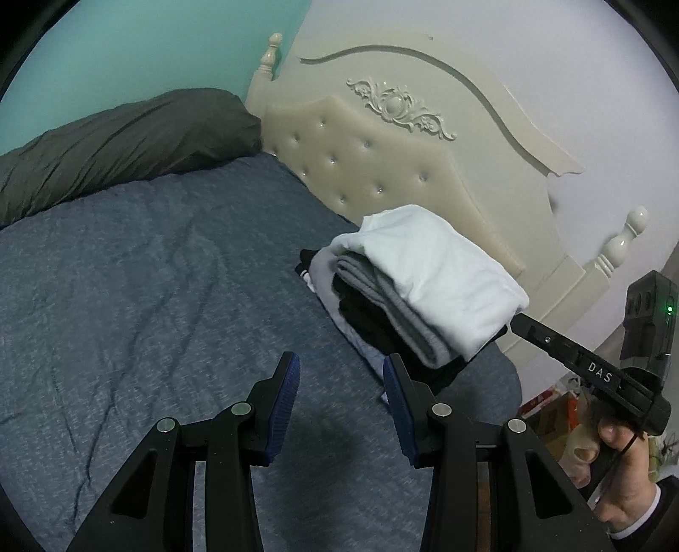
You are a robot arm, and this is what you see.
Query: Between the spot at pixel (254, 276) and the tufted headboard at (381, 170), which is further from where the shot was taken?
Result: tufted headboard at (381, 170)
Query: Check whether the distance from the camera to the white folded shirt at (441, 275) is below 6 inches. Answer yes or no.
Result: No.
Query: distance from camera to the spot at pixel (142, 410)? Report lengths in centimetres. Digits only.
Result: 25.7
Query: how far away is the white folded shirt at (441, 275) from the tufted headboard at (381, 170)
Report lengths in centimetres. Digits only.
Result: 46.7
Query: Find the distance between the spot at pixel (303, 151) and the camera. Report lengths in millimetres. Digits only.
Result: 832
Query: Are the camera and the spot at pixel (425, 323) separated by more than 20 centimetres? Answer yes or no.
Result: Yes.
